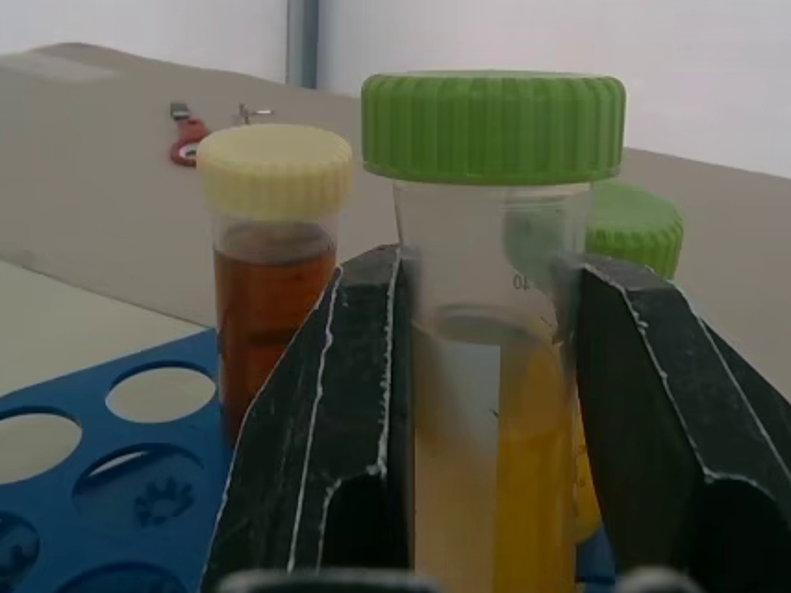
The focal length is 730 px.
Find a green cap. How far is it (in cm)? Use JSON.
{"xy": [460, 126], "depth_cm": 7.8}
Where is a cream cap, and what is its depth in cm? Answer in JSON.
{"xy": [271, 171], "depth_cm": 14.9}
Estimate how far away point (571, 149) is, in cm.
7.9
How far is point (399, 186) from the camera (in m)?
0.087
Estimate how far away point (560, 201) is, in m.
0.083
